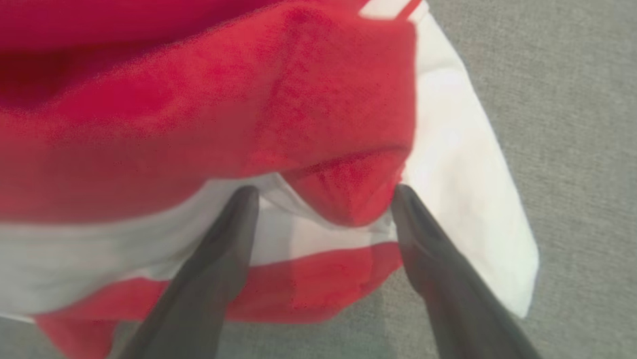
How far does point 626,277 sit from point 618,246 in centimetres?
1.3

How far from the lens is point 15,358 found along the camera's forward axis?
11.8 cm

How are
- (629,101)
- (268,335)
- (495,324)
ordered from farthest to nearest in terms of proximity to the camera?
(629,101)
(268,335)
(495,324)

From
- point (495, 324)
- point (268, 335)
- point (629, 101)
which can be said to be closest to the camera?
point (495, 324)

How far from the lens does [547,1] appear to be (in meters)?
0.152

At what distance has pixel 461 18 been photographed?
14.4cm

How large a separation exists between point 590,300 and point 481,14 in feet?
0.435

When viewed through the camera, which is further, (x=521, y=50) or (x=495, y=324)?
(x=521, y=50)

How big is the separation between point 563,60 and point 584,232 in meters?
0.078

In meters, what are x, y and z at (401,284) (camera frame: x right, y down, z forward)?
(0.032, 0.040, 0.127)

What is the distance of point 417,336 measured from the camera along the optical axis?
0.126m

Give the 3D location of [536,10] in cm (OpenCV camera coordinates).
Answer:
(10.3, -8.0, 15.0)

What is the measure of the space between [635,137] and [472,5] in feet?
0.319

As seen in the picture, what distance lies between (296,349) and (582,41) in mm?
187

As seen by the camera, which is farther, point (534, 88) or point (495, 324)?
point (534, 88)

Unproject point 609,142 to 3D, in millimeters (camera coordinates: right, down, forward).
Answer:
(132, -16, 142)

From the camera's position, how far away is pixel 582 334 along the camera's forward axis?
131 mm

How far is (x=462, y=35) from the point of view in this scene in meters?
0.143

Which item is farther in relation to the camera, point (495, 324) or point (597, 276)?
point (597, 276)

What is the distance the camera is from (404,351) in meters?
0.126

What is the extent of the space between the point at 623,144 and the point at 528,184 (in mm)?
55

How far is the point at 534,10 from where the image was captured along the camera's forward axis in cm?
15.0

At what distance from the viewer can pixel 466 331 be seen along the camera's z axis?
61mm
